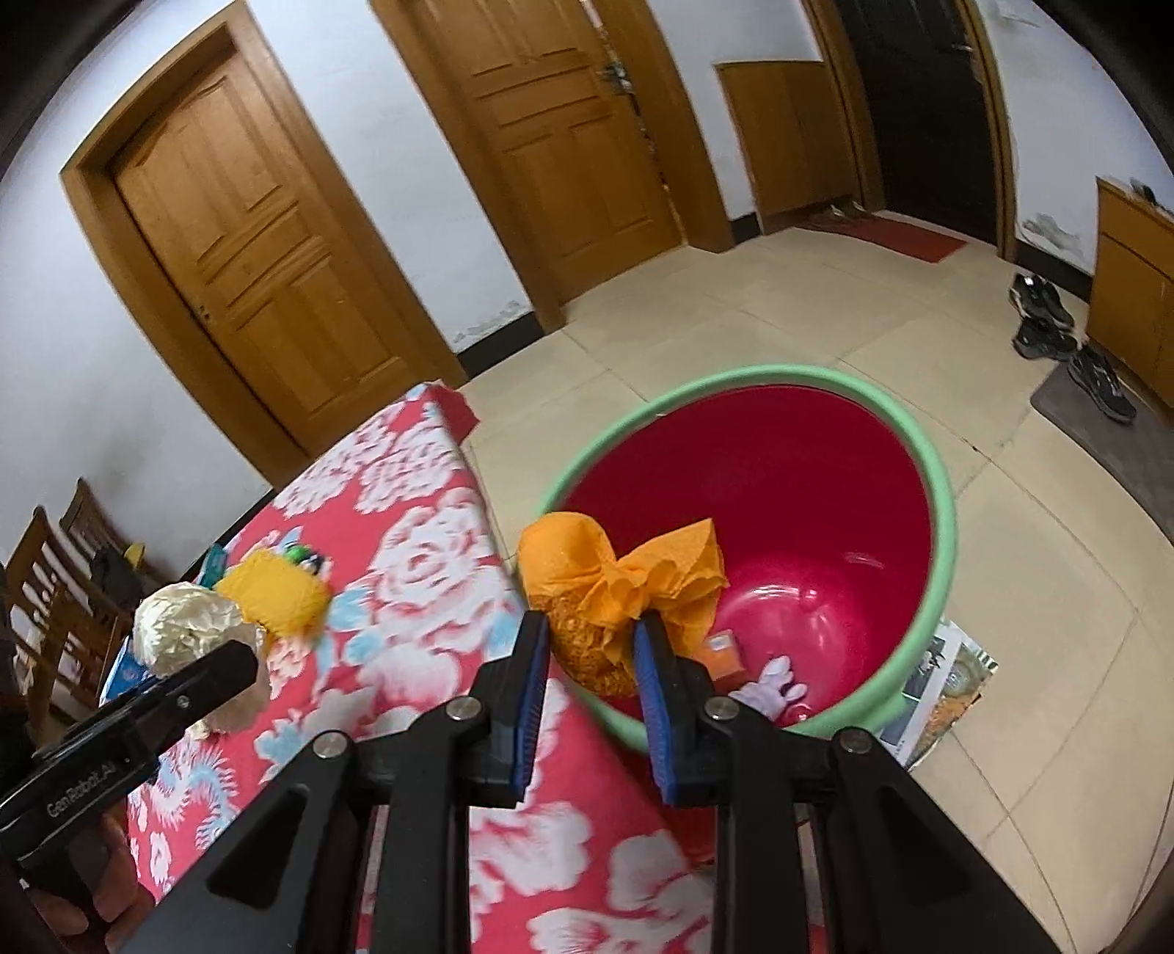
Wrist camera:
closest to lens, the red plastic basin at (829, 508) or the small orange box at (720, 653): The red plastic basin
